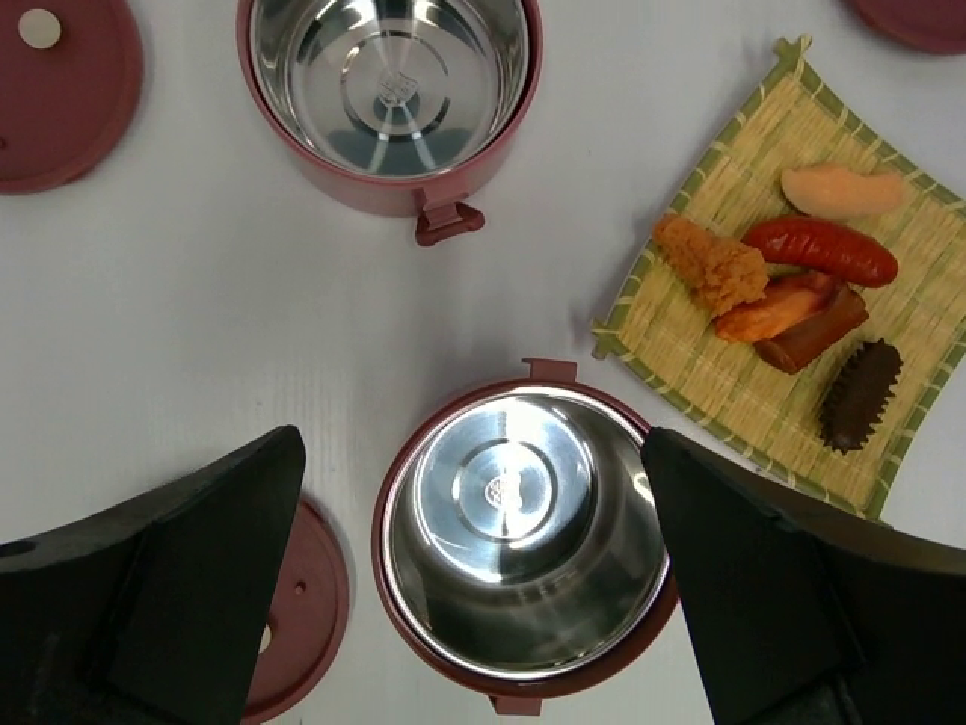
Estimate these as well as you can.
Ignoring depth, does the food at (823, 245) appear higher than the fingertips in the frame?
yes
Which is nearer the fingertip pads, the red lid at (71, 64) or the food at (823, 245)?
the food
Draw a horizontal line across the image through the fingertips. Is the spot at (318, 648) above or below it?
below
